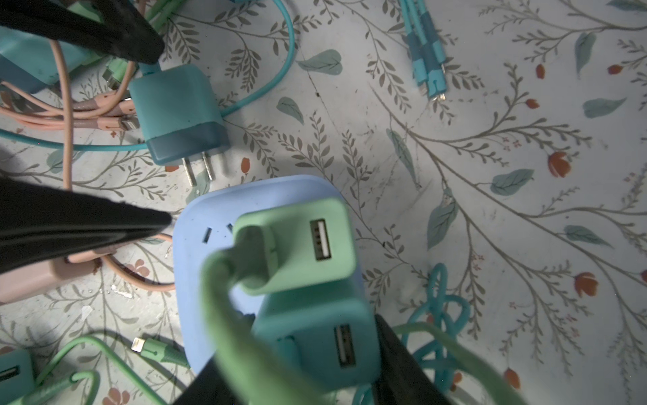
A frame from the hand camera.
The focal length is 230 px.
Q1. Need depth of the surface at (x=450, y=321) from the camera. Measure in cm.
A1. I'd say 13.2cm.

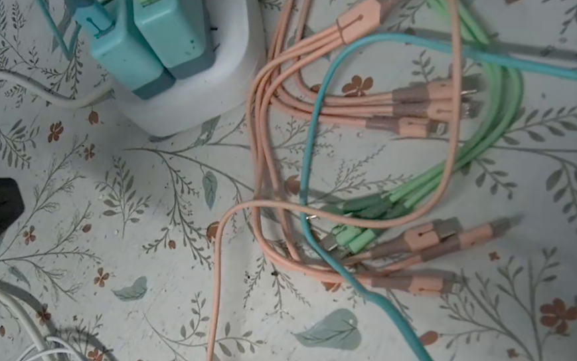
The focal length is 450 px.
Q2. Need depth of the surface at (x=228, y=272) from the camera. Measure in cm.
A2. I'd say 25.3cm.

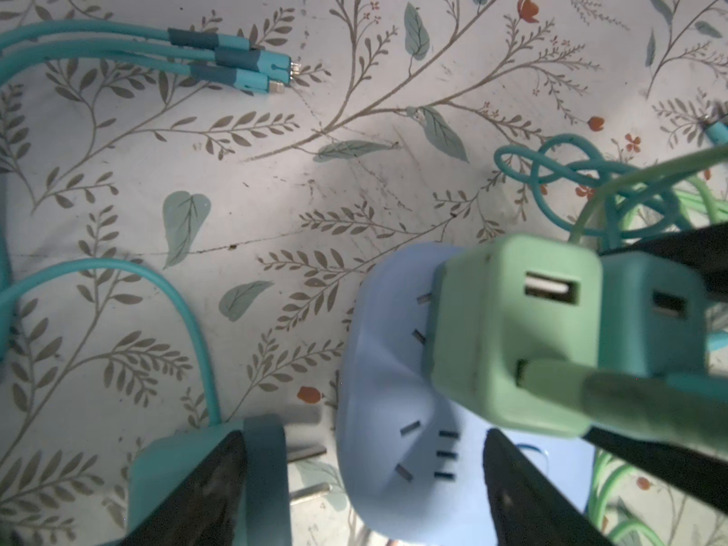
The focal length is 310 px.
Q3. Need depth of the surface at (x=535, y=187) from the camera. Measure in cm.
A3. I'd say 16.0cm.

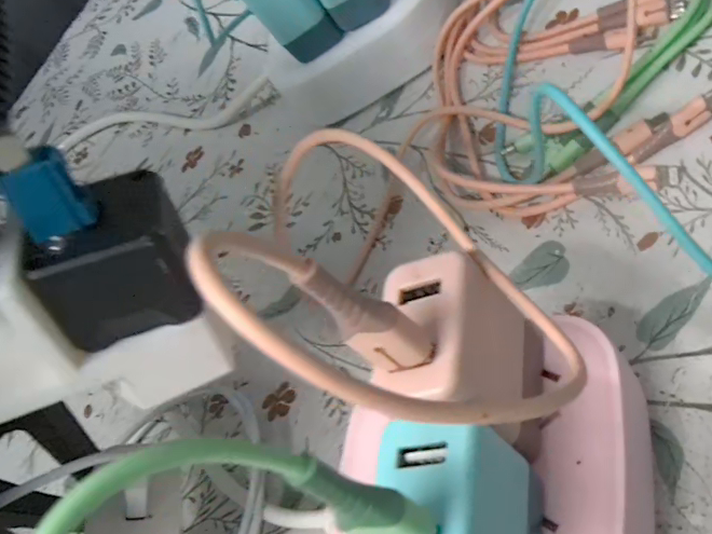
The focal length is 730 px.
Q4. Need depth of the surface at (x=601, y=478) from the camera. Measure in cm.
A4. I'd say 17.9cm.

